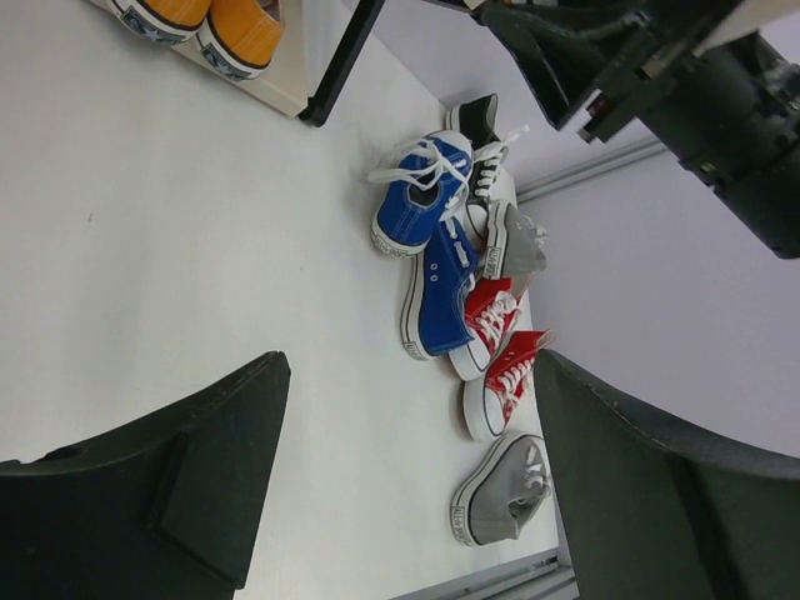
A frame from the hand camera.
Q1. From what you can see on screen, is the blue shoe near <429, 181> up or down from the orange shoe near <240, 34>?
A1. down

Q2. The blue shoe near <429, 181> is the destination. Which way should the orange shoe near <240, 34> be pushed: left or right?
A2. right

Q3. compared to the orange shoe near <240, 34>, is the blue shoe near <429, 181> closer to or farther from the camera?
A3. farther

